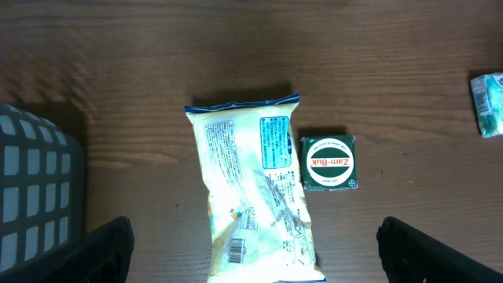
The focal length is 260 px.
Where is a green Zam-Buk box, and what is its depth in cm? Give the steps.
Position in the image: (328, 160)
Edge pixels: (301, 164), (356, 161)
Apparent size = √((356 − 301)² + (164 − 161)²) = 55 px
Actual size ≈ 6.3 cm
Depth = focal length × actual size / apparent size = 260 × 6.3 / 55 = 29.8 cm
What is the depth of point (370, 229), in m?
0.31
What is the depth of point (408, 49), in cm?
33.8
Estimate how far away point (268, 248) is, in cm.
26.8
